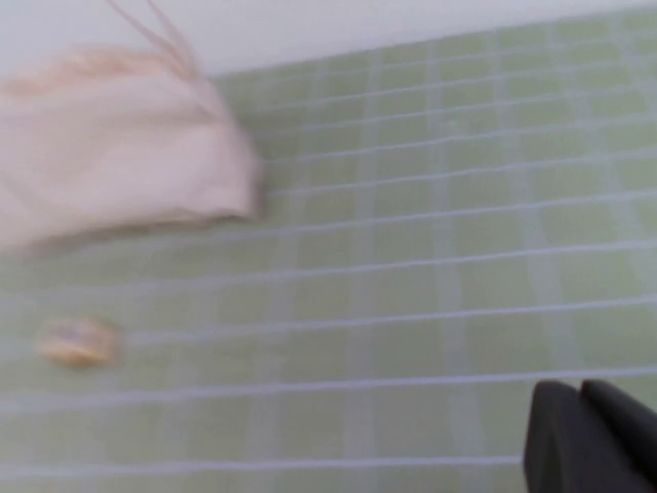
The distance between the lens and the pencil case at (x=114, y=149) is 0.376m.
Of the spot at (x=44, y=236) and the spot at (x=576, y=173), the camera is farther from the spot at (x=44, y=236).
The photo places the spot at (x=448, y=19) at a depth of 0.522m.
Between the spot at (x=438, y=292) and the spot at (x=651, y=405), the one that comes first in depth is the spot at (x=651, y=405).
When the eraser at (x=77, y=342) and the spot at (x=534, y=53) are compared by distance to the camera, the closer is the eraser at (x=77, y=342).
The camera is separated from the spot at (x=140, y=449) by 0.292m.
